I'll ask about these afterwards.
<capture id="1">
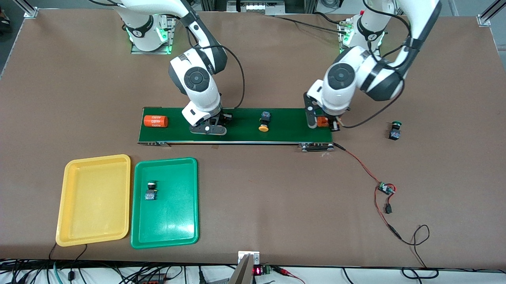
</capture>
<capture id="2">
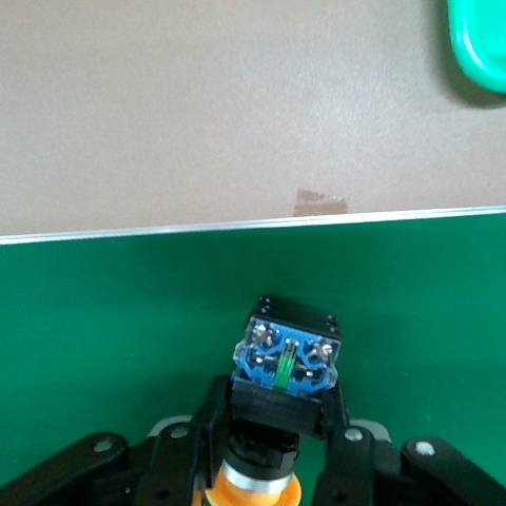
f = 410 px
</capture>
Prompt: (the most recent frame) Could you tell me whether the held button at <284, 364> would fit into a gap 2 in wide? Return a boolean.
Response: true

